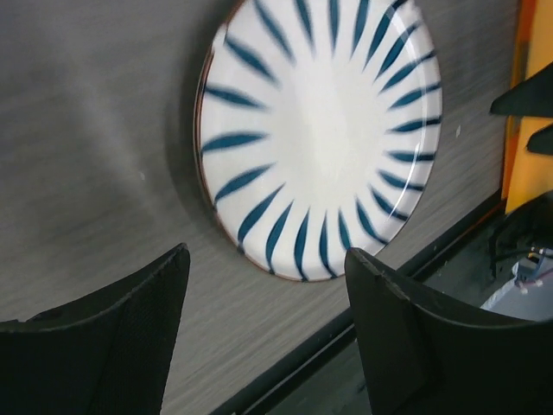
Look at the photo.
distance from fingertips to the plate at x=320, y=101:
11.7 cm
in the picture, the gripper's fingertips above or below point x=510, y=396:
above
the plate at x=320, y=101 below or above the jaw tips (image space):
above
